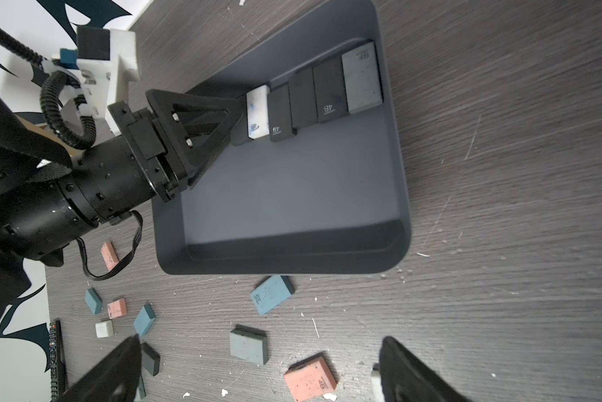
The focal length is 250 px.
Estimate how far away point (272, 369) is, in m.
0.261
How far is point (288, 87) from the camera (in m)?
0.234
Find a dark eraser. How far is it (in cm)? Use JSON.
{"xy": [328, 78], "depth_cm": 21.1}
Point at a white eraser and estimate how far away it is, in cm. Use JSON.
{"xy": [258, 119], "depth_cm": 25.0}
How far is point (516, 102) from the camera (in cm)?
15.5
